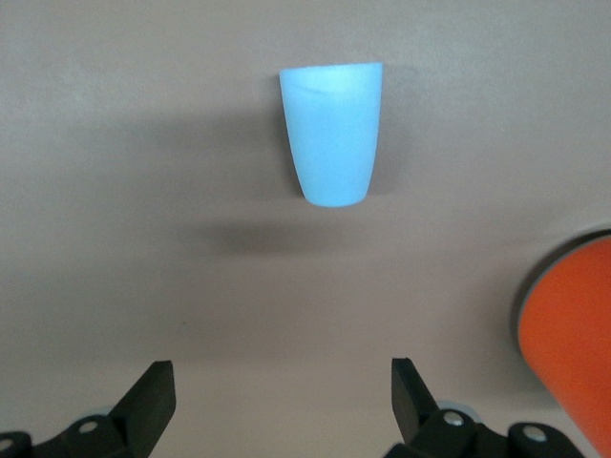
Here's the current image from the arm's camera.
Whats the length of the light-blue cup 10.3 cm.
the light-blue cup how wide 6.6 cm.
